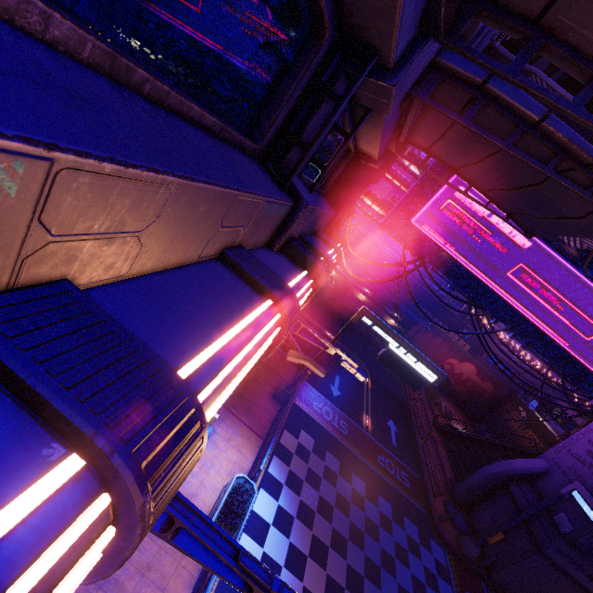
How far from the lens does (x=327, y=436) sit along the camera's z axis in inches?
682

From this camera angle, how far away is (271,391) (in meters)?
17.0

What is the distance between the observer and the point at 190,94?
2.11 metres

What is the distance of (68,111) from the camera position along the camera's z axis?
1.00 m

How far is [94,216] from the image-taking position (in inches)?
45.5

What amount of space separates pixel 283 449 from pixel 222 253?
14202 millimetres

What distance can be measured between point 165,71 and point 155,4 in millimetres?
339

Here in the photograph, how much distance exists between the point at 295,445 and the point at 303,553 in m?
4.52

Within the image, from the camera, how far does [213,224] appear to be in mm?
2121

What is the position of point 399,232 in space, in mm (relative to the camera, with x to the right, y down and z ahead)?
(4924, -3069, 14133)

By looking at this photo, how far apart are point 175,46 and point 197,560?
3.84 metres

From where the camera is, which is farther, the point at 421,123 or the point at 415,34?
the point at 421,123

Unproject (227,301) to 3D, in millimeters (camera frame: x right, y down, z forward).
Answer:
(-505, 37, 2170)

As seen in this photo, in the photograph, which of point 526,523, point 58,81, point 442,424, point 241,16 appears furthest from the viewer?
point 442,424

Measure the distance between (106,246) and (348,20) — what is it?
2.86m

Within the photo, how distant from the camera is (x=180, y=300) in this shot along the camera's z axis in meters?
1.82

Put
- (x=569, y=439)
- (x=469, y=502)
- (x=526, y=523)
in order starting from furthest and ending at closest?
1. (x=469, y=502)
2. (x=569, y=439)
3. (x=526, y=523)

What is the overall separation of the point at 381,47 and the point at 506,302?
46.8ft

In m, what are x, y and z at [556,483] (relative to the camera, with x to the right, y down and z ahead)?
(15.24, 10.95, 17.39)

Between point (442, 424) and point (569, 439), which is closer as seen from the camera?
point (569, 439)

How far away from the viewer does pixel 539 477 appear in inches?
722

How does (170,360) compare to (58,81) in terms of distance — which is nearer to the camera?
(58,81)

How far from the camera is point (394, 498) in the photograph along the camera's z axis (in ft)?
55.5
